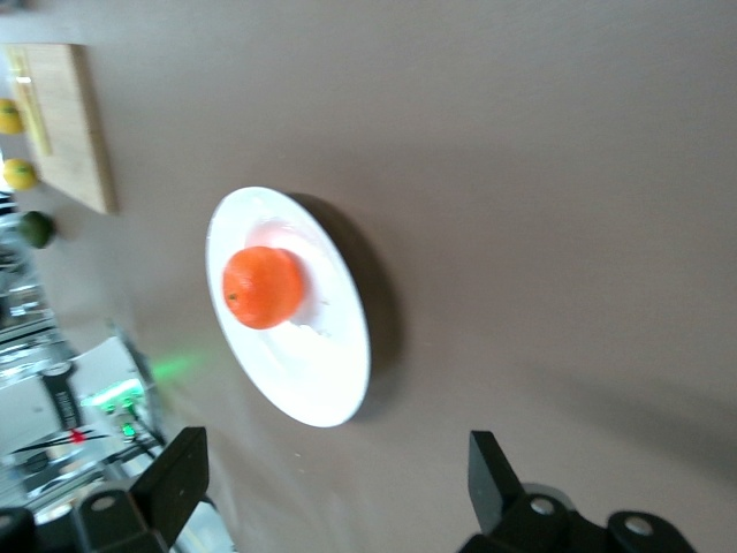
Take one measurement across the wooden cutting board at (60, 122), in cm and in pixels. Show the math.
Physical span ≈ 24.0 cm
Opposite edges: (43, 44), (77, 199)
Apparent span = √((77 − 43)² + (199 − 44)²) = 159 px
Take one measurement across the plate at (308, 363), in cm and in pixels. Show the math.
Physical span ≈ 21.6 cm
Opposite edges: (232, 192), (345, 420)
Apparent span = √((345 − 232)² + (420 − 192)²) = 254 px
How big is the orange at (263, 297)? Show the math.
Physical span ≈ 6.9 cm
Opposite edges: (263, 247), (263, 328)
Apparent span = 328 − 247 = 81 px
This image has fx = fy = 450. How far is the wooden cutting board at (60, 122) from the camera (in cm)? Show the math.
Distance from the camera = focal length × physical span ÷ apparent span = 450 × 24.0 ÷ 159 = 67.9 cm
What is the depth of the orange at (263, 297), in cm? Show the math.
Distance from the camera = focal length × physical span ÷ apparent span = 450 × 6.9 ÷ 81 = 38.3 cm
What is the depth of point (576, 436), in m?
0.267
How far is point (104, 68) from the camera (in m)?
0.572
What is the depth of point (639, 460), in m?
0.245
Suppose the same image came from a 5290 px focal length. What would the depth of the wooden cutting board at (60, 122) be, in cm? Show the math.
Distance from the camera = focal length × physical span ÷ apparent span = 5290 × 24.0 ÷ 159 = 798.5 cm
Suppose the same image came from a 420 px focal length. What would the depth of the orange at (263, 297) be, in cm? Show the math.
Distance from the camera = focal length × physical span ÷ apparent span = 420 × 6.9 ÷ 81 = 35.8 cm
